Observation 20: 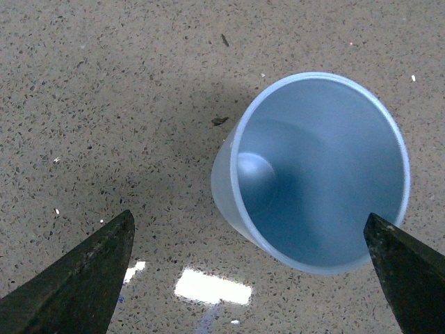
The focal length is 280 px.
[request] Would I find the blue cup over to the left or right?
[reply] right
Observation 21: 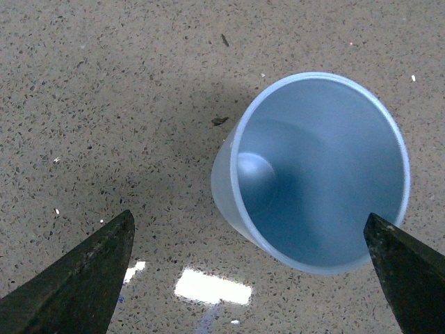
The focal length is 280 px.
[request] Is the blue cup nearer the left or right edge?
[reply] right
